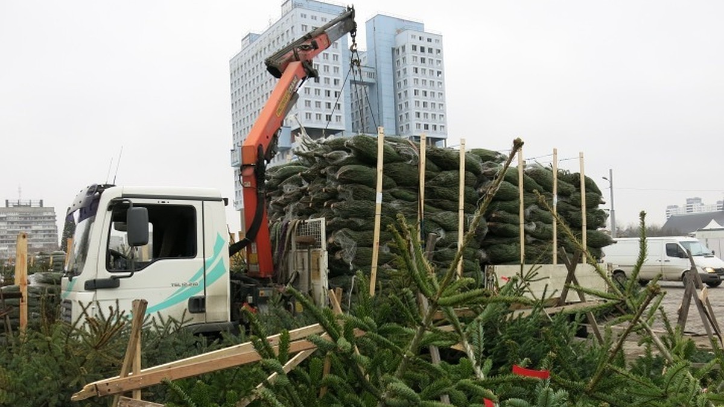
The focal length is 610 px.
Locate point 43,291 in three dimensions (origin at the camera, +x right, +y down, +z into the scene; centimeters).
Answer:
(-395, 109, 759)

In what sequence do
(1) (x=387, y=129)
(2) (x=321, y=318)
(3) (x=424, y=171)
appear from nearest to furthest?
(2) (x=321, y=318) < (3) (x=424, y=171) < (1) (x=387, y=129)

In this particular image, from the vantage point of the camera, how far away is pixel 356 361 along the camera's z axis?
1986 mm

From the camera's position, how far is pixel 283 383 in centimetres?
184

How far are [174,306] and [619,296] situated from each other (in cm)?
462

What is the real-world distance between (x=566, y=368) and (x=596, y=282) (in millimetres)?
5178

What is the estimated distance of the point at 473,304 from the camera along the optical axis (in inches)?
78.7

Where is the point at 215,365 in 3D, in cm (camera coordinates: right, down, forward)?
(-67, 75, 281)

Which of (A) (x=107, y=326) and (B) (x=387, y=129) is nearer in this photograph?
(A) (x=107, y=326)

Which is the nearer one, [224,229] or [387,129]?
[224,229]

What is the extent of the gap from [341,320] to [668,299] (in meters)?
15.7

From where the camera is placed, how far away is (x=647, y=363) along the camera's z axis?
3.11 m

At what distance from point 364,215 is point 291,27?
48.1 meters

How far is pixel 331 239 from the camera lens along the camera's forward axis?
24.3 ft

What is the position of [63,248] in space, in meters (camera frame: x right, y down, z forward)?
(-4.26, 0.64, 8.73)

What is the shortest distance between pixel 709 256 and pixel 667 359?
21250 millimetres

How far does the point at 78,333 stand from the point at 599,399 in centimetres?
324

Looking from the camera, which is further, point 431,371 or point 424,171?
point 424,171

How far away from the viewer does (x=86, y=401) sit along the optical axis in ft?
11.4

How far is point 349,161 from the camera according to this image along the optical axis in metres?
7.59

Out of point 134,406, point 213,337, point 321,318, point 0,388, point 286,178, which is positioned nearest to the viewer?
point 321,318

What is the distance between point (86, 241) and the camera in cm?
589

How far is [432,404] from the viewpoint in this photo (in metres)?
1.79
